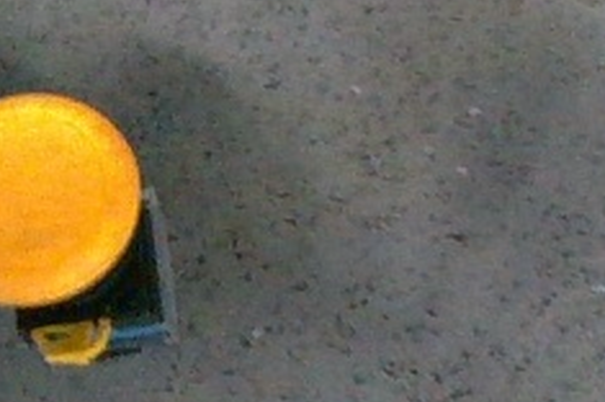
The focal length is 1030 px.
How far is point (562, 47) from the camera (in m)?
0.251
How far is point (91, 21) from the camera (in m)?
0.252
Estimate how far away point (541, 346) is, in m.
0.230
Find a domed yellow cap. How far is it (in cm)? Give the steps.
Location: (32, 179)
Opposite edges: (30, 94), (30, 305)
Apparent size = 305 - 94 = 211 px
Real size ~ 3.5 cm
Distance from the camera = focal length * real size / apparent size = 1030 * 3.5 / 211 = 17.1 cm
